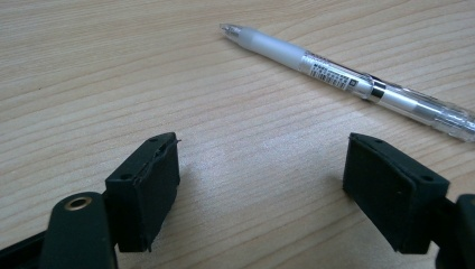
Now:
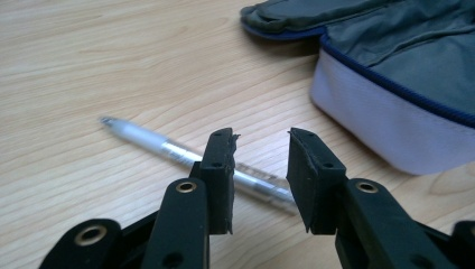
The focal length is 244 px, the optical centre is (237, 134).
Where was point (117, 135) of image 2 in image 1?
[241, 46]
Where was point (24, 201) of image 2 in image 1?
[153, 101]
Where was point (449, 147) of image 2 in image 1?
out of view
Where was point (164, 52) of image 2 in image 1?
out of view
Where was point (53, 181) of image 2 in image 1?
[179, 85]
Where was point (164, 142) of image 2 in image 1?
[304, 55]
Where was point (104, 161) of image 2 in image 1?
[231, 71]
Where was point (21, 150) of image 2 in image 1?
[139, 54]
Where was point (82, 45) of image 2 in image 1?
out of view
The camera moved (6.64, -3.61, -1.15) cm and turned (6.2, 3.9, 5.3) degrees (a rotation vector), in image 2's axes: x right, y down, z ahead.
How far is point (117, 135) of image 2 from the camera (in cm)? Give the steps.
Match in image 1: (241, 46)
Lens distortion: small
Without the rotation = (241, 46) rotated by (-6.2, -3.9, -5.3) degrees = (218, 75)
Parallax in x = 218 - 117 = 101 px
Pixels from centre = 218 - 237 = -19 px
Depth = (focal length * move right - pixels from centre * move ahead) / parallax = (244 * 6.64 - (-19) * (-1.15)) / 101 = (1620.16 - 21.85) / 101 = 1598.31 / 101 = 15.8 cm
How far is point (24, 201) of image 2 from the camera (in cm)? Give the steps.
Match in image 1: (153, 101)
Lens distortion: small
Without the rotation = (153, 101) rotated by (-6.2, -3.9, -5.3) degrees = (133, 136)
Parallax in x = 133 - 24 = 109 px
Pixels from centre = 133 - 237 = -104 px
Depth = (focal length * move right - pixels from centre * move ahead) / parallax = (244 * 6.64 - (-104) * (-1.15)) / 109 = (1620.16 - 119.6) / 109 = 1500.56 / 109 = 13.8 cm
